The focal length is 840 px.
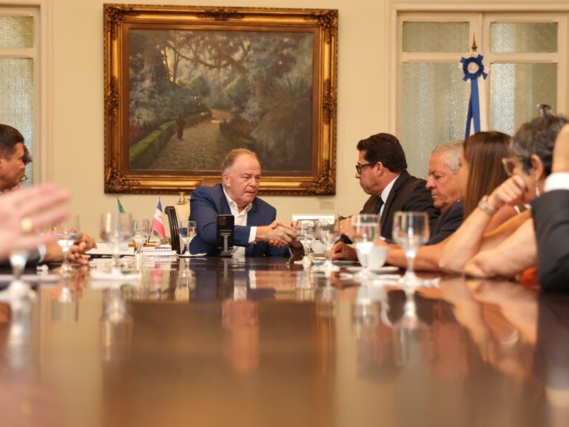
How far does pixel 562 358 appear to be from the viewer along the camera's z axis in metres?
1.03

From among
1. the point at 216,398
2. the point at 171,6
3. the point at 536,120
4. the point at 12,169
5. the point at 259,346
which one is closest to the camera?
the point at 216,398

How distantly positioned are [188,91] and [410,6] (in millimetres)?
2189

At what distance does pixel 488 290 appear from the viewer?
2166 mm

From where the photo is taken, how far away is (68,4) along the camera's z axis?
7.63 metres

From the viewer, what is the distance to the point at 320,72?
7.68 m

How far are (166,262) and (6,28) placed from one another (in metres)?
4.75

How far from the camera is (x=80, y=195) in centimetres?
767

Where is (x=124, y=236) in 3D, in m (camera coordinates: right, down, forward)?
(-0.48, 0.07, 2.53)

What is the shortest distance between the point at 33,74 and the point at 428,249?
552 cm

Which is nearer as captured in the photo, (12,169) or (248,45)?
(12,169)

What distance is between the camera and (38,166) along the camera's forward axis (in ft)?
25.5

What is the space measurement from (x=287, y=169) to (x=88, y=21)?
225cm

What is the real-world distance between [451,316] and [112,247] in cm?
138

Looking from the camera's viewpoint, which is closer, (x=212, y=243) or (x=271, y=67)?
(x=212, y=243)

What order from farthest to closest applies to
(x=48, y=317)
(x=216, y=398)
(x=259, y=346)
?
(x=48, y=317), (x=259, y=346), (x=216, y=398)

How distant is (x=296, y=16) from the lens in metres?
7.63

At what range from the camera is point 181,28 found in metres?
7.61

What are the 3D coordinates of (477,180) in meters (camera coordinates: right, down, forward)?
(0.79, -0.14, 3.40)

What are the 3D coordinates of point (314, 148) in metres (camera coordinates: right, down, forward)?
(0.27, -0.60, 7.70)

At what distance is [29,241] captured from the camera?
1.10m

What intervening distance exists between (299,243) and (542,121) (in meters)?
2.72

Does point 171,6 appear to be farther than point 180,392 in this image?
Yes
